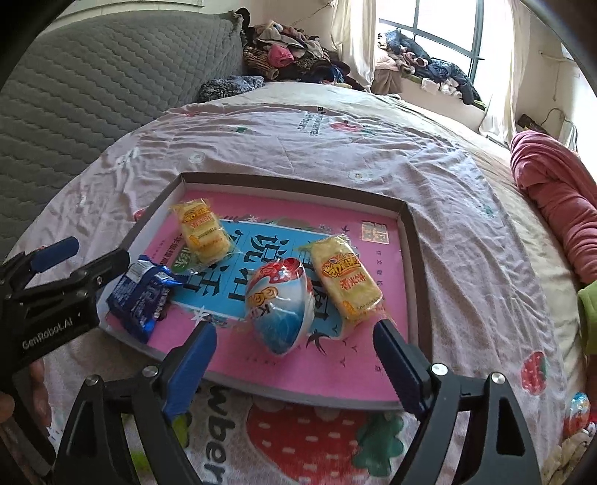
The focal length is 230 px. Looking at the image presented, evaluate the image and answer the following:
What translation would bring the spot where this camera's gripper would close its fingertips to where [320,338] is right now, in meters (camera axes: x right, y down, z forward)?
(0.018, 0.026, 0.046)

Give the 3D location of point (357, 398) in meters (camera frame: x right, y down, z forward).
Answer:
(0.045, 0.102, 0.145)

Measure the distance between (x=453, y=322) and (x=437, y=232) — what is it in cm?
12.4

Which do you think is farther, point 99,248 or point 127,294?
point 99,248

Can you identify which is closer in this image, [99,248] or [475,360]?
[475,360]

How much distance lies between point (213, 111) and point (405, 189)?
577 mm

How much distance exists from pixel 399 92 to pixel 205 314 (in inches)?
101.56

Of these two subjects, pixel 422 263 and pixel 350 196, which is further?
pixel 350 196

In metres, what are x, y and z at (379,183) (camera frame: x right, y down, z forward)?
(0.121, -0.113, 0.306)

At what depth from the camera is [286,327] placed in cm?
13.6

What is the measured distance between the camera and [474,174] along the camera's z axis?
0.389m

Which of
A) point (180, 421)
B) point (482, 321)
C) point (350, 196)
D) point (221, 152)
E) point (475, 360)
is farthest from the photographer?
point (221, 152)

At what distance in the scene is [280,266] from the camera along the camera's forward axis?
0.517ft

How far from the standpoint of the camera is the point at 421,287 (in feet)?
0.598

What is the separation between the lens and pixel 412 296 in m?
0.191

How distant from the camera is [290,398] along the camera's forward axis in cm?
12.4

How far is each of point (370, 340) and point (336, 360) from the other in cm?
3.4

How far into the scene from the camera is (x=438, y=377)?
0.210ft

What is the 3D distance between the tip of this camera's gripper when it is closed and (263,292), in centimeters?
3.2

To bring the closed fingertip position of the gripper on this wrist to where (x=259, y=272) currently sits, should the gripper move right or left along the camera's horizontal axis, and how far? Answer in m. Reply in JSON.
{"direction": "left", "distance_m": 0.027}

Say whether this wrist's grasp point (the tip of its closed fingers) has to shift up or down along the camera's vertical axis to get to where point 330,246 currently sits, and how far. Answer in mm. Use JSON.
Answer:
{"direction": "up", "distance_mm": 49}

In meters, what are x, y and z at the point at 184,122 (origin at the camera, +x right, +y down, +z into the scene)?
(-0.301, -0.370, 0.479)

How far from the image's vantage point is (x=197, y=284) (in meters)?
0.201

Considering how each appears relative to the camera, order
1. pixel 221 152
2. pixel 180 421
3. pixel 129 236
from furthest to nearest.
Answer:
1. pixel 221 152
2. pixel 129 236
3. pixel 180 421

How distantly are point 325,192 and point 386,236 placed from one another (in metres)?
0.088

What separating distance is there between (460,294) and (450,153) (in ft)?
1.545

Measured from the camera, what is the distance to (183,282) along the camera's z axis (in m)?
0.189
